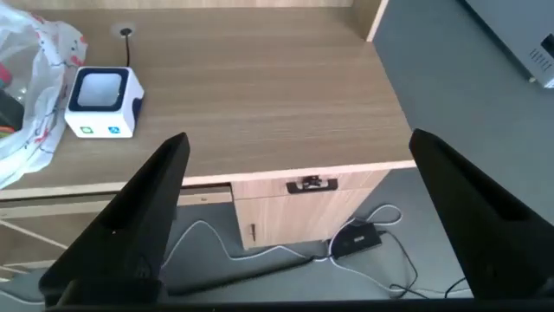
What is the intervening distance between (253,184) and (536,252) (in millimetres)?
501

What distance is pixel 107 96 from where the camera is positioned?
476mm

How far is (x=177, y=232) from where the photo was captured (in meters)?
1.077

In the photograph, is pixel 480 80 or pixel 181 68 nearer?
pixel 181 68

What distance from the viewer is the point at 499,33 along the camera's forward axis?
180.7cm

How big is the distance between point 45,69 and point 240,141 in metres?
0.367

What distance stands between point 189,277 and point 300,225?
18.36 inches

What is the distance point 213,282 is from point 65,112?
0.768 m

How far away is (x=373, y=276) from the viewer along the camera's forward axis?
113.1 centimetres

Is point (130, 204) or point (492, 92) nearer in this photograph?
point (130, 204)

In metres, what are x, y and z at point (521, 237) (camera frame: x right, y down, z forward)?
(0.060, 0.021, 0.069)

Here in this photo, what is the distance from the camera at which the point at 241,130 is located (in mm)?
533

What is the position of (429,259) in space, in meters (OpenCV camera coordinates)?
(0.648, 0.444, 1.188)

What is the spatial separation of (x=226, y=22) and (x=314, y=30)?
216 mm

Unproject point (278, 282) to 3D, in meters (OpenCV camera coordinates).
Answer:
(0.009, 0.478, 1.058)

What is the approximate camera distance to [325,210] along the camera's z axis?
76.1 centimetres

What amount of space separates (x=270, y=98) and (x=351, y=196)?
312 millimetres

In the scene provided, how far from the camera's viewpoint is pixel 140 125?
1.719 ft

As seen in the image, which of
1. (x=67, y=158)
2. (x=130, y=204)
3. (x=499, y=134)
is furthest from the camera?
(x=499, y=134)

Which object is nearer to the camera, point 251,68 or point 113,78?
point 113,78

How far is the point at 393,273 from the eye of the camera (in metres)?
1.145

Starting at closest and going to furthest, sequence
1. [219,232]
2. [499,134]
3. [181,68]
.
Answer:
1. [181,68]
2. [219,232]
3. [499,134]

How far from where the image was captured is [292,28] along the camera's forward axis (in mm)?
694
